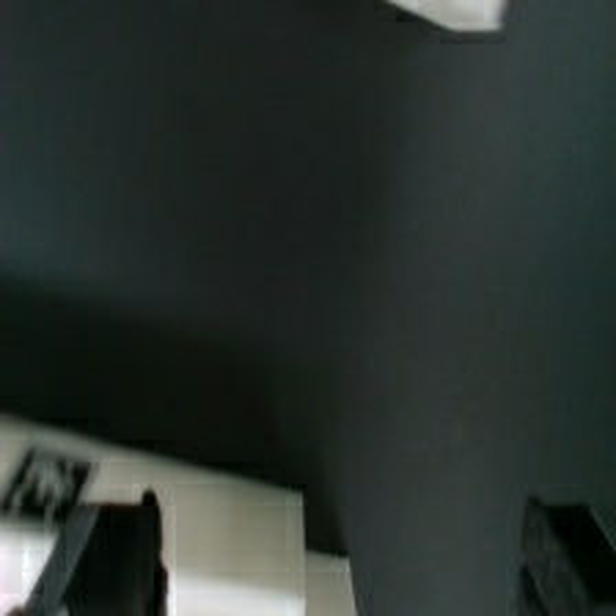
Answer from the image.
- Estimate how far from the lens the spot at pixel (20, 177) is. Give it in m. Round it.
- 0.14 m
- Give me the depth of the spot at pixel (301, 501). Give it in m. Round it.
- 0.17 m
- Q: distance between the spot at pixel (59, 281) and the spot at pixel (543, 471)? Give it in m. Round it.
- 0.19 m
- Distance between the spot at pixel (504, 529) and the spot at pixel (562, 116) please
Give it in m. Round it.
- 0.09 m
- What's the distance to the spot at pixel (59, 281) from the camera position? Give it in m. Round it.
- 0.15 m
- need distance the spot at pixel (554, 369) to the spot at pixel (301, 501)
Give it in m. Round it.
- 0.10 m
- the spot at pixel (562, 116) further than 0.28 m from cam
(Y/N)
- N
